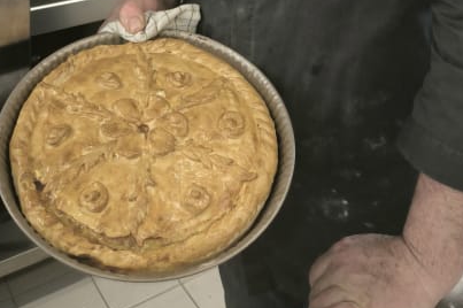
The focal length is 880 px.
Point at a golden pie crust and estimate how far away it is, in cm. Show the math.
Position in the image: (143, 155)
Endpoints: (12, 164), (276, 146)
Size in the image = √((276 − 12)² + (164 − 146)²) = 265 px
Real size ≈ 27.0 cm
Depth = focal length × real size ÷ size in the image = 880 × 27.0 ÷ 265 = 89.7 cm
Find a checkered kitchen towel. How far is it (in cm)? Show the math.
Position in the image: (160, 23)
Endpoints: (100, 31), (199, 14)
Size in the image = √((199 − 100)² + (31 − 14)²) = 100 px
Real size ≈ 11.3 cm
Depth = focal length × real size ÷ size in the image = 880 × 11.3 ÷ 100 = 99.4 cm
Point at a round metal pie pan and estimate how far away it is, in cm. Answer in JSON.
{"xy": [114, 39], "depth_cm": 98.1}
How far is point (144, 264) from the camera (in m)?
0.836
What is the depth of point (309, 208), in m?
1.087
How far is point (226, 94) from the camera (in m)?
0.941
